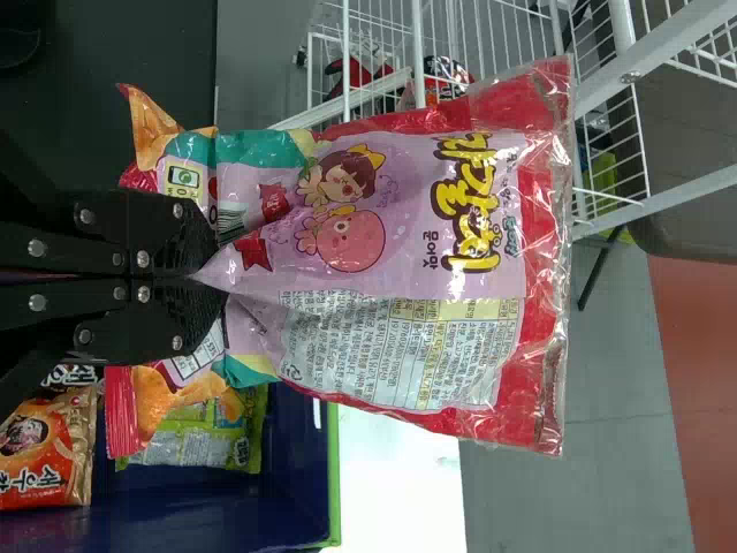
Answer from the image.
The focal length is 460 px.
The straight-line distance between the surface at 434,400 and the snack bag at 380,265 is 6.8 centimetres.
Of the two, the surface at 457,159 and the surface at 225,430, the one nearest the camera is the surface at 457,159.
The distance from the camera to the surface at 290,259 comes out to 16.6 centimetres.
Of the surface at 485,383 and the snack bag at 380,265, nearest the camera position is the snack bag at 380,265.
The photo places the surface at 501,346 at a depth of 18.4 centimetres.
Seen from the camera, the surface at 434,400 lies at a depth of 19.2 centimetres.
